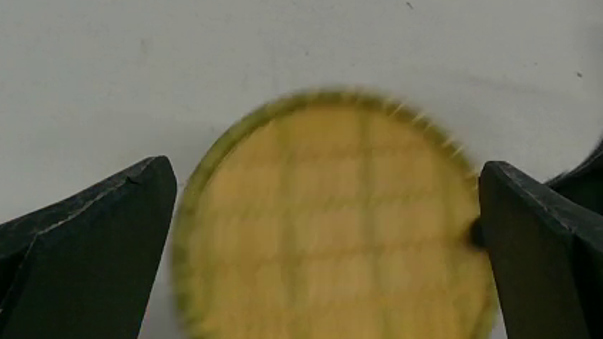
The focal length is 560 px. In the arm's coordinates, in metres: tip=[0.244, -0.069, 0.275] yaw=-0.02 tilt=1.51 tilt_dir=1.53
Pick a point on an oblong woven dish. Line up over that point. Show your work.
Oblong woven dish: pixel (334, 289)
Spot straight below the gripper: (222, 326)
Error right in the picture: about 0.056 m
Error up in the picture: about 0.022 m
Picture right, in the arm's axes = (cos(yaw), sin(yaw)) = (cos(-0.02), sin(-0.02)) = (1.000, -0.020)
Picture up, in the arm's axes = (-sin(yaw), cos(yaw)) = (0.020, 1.000)
Move = error right * picture right + error up * picture up = 0.056 * (1.000, -0.020) + 0.022 * (0.020, 1.000) = (0.056, 0.021) m
Goal = tip + move = (0.244, -0.069) + (0.056, 0.021) = (0.300, -0.048) m
Length of the move = sqrt(0.056^2 + 0.021^2) = 0.060 m
Already lined up (within 0.02 m)? 0.060 >= 0.02, so no
